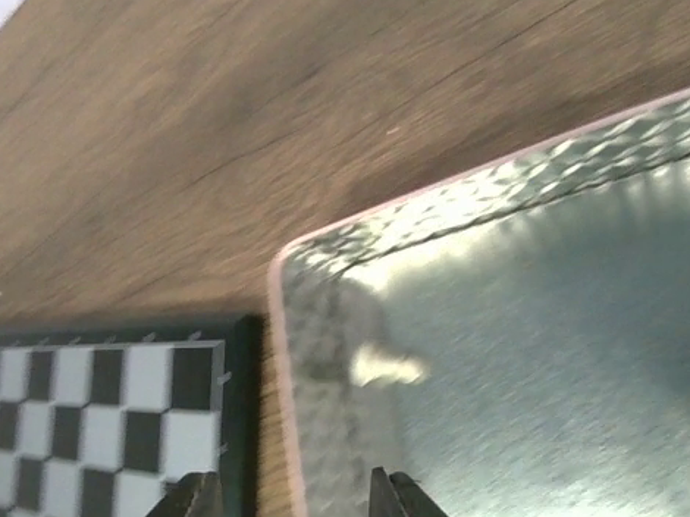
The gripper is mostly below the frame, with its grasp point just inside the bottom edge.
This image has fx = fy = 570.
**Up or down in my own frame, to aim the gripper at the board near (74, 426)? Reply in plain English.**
To aim directly at the board near (74, 426), the end effector must shift, in its own frame, down.

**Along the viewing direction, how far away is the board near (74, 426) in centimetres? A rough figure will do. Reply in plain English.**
The camera's distance to the board comes out to 32cm.

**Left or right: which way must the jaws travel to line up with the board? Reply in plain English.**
For alignment with the board, the direction of travel is left.

